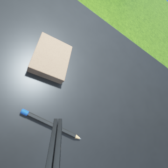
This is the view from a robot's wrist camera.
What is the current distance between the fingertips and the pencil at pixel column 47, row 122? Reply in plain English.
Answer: The distance from the fingertips to the pencil at pixel column 47, row 122 is 0.09 m.
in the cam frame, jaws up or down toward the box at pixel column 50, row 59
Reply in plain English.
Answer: Per the wrist feed, pointing the jaws at the box at pixel column 50, row 59 needs a move up.
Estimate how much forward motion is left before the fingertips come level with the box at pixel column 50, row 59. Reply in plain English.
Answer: Projected onto the approach axis, the distance from the fingertips to the box at pixel column 50, row 59 comes to 0.14 m.
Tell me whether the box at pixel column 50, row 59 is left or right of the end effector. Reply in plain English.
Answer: To grasp the box at pixel column 50, row 59, the jaws have to slide left.
